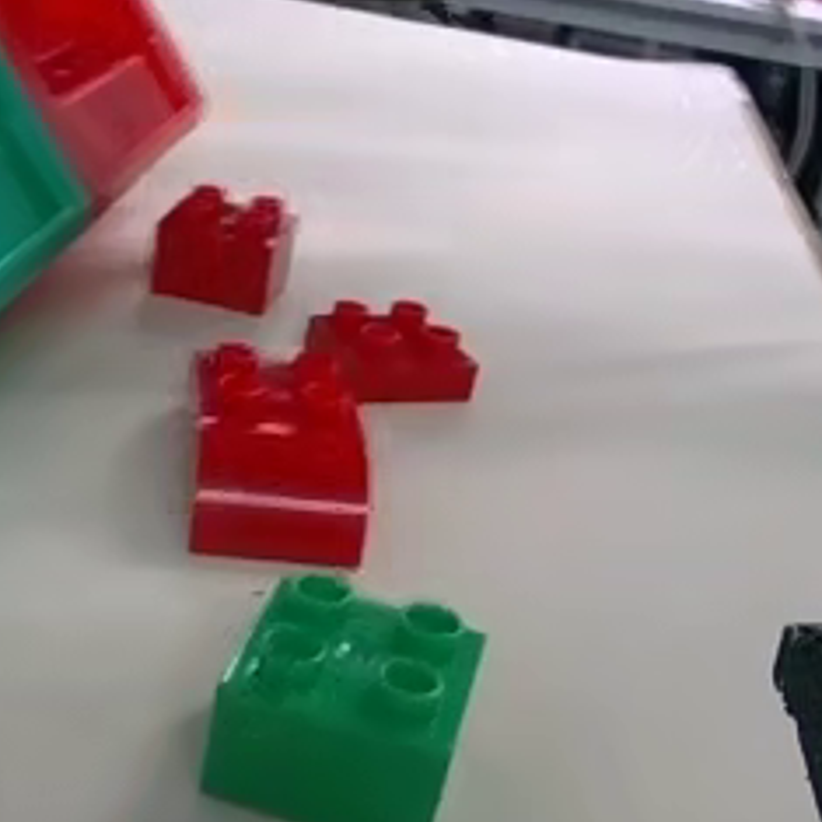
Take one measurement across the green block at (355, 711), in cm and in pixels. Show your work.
Physical size ~ 3.2 cm
Edge pixels: (228, 669), (454, 744)
Apparent size = sqrt((454 - 228)**2 + (744 - 669)**2) = 238 px
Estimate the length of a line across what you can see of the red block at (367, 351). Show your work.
Physical size ~ 3.5 cm
Edge pixels: (313, 351), (463, 351)
Apparent size = 463 - 313 = 150 px
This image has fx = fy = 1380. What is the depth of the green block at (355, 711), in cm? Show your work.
Depth = focal length * physical size / apparent size = 1380 * 3.2 / 238 = 18.6 cm
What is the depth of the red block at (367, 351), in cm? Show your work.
Depth = focal length * physical size / apparent size = 1380 * 3.5 / 150 = 32.2 cm
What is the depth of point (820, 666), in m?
0.10
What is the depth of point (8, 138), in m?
0.30
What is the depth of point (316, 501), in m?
0.25
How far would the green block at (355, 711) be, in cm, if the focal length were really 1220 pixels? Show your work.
Depth = focal length * physical size / apparent size = 1220 * 3.2 / 238 = 16.4 cm
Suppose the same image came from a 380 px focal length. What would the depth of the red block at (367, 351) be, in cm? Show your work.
Depth = focal length * physical size / apparent size = 380 * 3.5 / 150 = 8.9 cm
